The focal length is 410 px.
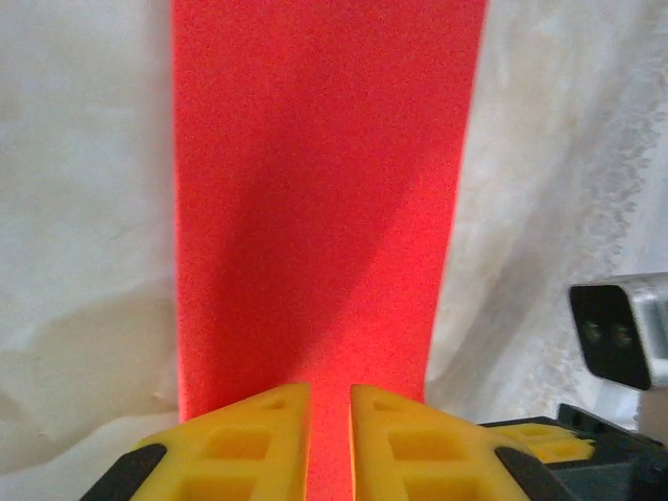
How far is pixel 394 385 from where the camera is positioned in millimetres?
138

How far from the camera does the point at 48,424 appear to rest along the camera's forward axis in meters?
0.065

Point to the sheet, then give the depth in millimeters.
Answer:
[324,188], 92 millimeters

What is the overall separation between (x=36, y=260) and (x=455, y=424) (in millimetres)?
71

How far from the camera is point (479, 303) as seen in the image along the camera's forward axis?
0.173 metres

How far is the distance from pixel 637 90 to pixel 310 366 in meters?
0.291

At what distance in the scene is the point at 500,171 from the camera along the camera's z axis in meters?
0.154

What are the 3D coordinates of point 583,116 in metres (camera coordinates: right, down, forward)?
(0.129, -0.069, 0.204)

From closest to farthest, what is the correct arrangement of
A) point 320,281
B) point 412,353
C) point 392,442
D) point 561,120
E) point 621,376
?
point 392,442
point 320,281
point 412,353
point 621,376
point 561,120

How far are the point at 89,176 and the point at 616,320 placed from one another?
183 millimetres

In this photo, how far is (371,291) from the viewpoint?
115mm

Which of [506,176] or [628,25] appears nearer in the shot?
[506,176]

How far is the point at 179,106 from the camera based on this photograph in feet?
0.217

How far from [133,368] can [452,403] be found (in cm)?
14.8

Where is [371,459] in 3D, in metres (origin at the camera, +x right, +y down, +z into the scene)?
(0.006, 0.030, 0.060)

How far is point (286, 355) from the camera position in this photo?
97mm

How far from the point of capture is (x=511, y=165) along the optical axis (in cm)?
16.0

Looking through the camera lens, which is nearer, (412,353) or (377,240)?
(377,240)
